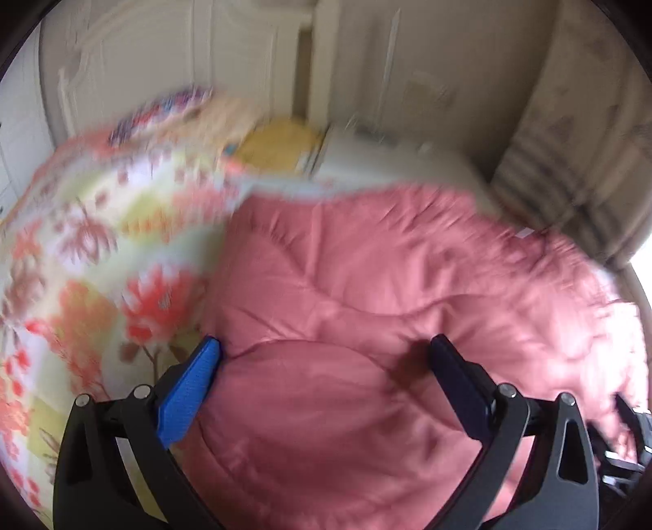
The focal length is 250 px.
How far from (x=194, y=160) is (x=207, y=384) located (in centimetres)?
24.3

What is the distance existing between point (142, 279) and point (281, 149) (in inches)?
21.89

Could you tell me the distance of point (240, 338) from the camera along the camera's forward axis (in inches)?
4.17

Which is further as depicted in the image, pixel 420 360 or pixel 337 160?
pixel 337 160

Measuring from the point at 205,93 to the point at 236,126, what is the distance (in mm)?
177

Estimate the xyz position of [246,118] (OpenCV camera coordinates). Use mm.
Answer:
(-236, -457, 633)

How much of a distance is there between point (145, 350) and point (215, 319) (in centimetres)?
8.0

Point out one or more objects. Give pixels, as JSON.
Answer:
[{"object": "floral bedsheet", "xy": [82, 265]}]

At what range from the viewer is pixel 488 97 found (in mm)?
586

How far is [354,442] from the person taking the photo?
0.277 feet

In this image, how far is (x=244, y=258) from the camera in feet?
0.431

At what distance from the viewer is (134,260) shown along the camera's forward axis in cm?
16.8

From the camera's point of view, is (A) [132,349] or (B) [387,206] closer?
(A) [132,349]

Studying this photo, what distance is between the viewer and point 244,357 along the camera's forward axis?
104 mm

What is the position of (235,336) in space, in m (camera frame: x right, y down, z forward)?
(-0.040, 0.030, 0.106)

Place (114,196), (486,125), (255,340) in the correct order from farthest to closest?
(486,125), (114,196), (255,340)

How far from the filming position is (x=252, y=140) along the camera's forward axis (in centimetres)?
62.3

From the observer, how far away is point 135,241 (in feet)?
0.572
